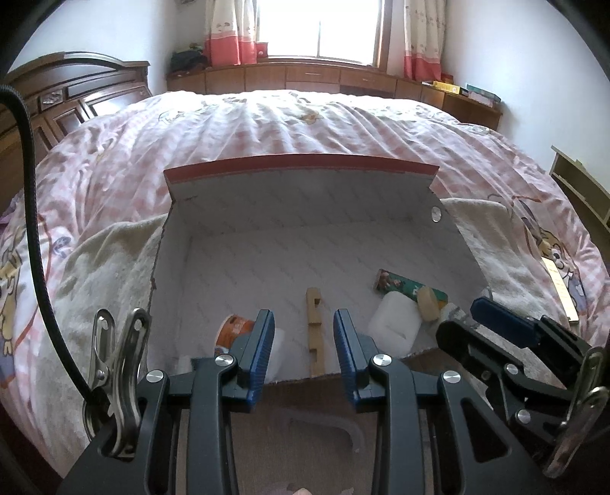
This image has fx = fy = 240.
Find a green printed tube and give the pixel. If it isn't there, say skip.
Answer:
(x=403, y=286)
